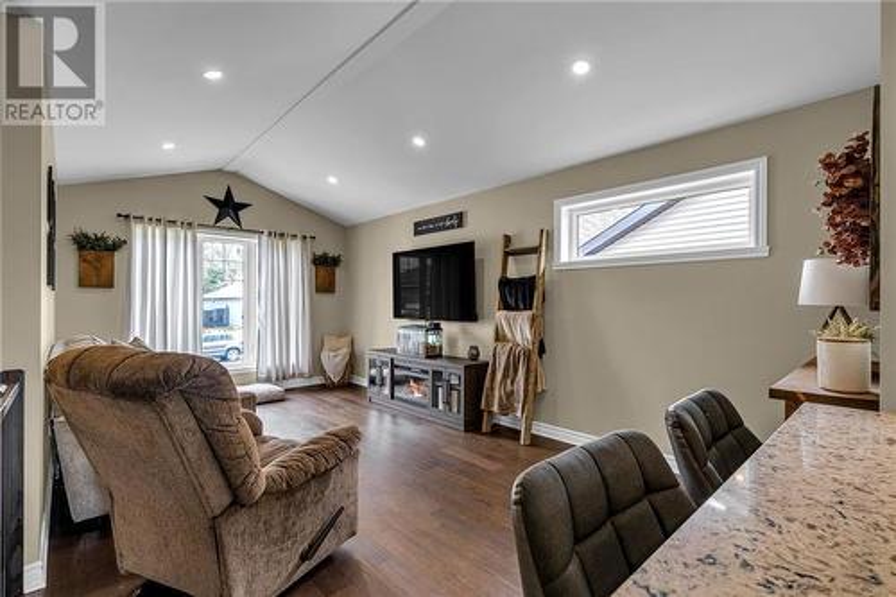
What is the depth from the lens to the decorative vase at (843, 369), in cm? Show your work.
Edges: (815, 365), (871, 365)
Real size across the line of sight ≈ 19.3 cm
Size in pixels = 871 - 815 = 56 px
Focal length ≈ 440 px
Depth = focal length * real size / size in pixels = 440 * 19.3 / 56 = 151.6 cm
